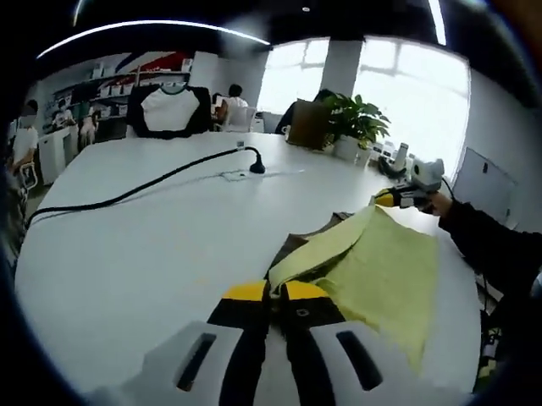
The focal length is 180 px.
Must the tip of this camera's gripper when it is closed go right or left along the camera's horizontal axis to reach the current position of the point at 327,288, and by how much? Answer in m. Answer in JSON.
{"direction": "right", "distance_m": 0.047}

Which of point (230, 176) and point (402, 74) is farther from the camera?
point (402, 74)

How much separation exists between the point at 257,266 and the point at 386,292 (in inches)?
5.71

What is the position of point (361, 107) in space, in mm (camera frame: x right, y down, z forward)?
(438, -486, 765)

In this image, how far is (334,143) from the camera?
902 mm

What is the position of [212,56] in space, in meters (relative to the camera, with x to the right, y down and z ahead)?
(-1.821, -4.087, 3.539)

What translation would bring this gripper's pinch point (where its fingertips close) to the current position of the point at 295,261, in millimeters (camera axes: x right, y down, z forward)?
(19, 3, 23)

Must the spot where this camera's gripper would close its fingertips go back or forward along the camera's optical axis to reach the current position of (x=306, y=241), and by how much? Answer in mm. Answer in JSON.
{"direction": "forward", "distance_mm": 87}

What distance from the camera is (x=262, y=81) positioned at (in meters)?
3.583

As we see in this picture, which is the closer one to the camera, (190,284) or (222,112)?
(190,284)

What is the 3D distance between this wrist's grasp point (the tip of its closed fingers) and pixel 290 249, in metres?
0.076

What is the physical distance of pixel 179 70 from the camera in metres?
3.163

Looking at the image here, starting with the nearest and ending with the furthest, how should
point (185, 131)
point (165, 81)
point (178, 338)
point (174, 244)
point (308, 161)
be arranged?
point (178, 338)
point (174, 244)
point (308, 161)
point (185, 131)
point (165, 81)

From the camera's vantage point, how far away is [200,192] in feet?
0.916

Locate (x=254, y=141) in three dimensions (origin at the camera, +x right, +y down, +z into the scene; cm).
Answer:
(-10.4, -26.8, 77.3)

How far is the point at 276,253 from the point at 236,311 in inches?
4.90

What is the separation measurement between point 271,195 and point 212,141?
0.461 metres

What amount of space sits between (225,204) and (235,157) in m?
0.263

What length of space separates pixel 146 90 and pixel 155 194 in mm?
781

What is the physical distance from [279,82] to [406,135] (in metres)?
2.789

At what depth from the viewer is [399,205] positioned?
33.5 cm

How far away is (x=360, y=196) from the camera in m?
0.427

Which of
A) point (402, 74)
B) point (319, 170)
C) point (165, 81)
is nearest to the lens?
point (319, 170)

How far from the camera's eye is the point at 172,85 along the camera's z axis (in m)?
3.233

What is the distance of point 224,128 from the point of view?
241.8 cm

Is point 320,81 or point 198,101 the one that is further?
point 320,81

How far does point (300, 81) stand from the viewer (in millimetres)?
2897
